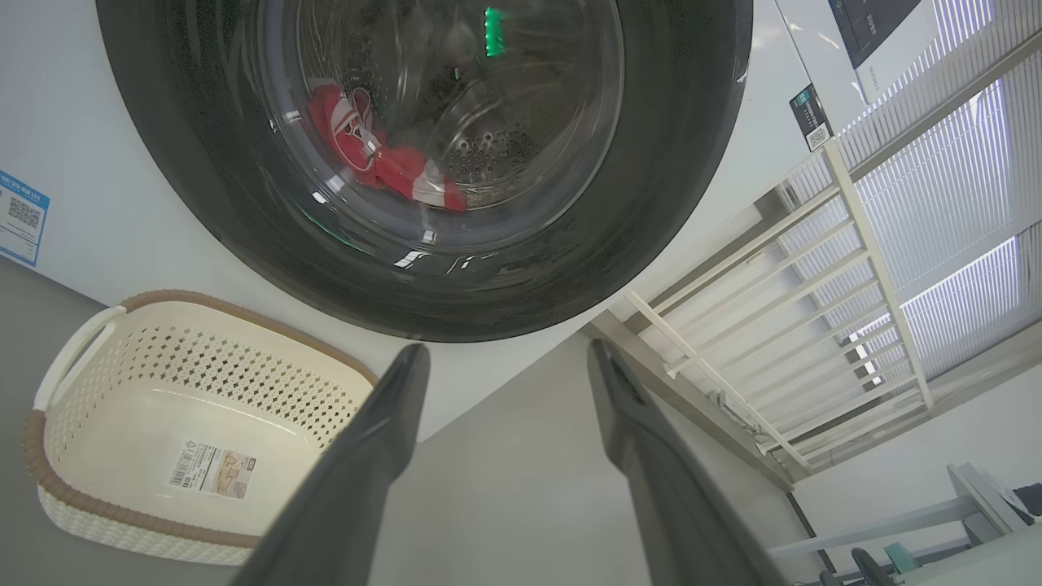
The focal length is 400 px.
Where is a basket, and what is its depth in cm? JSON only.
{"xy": [186, 420], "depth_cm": 47.2}
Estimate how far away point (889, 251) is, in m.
1.80
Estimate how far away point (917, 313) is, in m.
2.08
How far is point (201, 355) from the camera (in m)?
0.47
